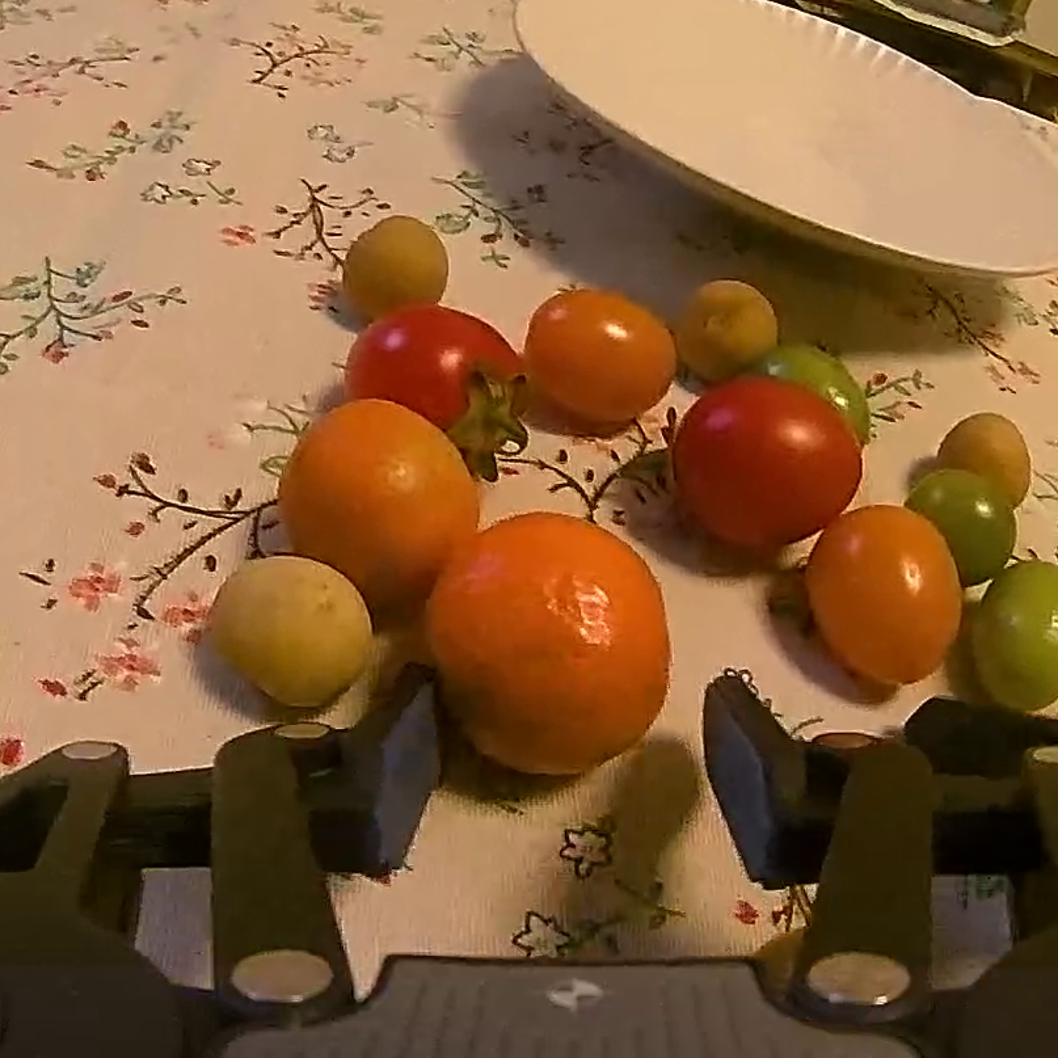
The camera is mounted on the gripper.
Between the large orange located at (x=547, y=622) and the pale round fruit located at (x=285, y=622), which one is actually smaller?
pale round fruit

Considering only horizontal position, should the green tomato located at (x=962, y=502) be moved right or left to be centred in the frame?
left

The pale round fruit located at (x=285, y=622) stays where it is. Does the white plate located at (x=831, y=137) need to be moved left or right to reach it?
left

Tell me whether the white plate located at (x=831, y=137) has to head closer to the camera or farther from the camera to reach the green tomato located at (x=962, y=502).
closer

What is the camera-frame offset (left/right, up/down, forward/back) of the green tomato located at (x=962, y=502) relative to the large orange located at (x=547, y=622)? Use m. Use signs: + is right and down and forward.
[0.090, -0.015, 0.064]

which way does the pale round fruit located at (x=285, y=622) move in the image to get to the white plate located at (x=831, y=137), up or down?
up

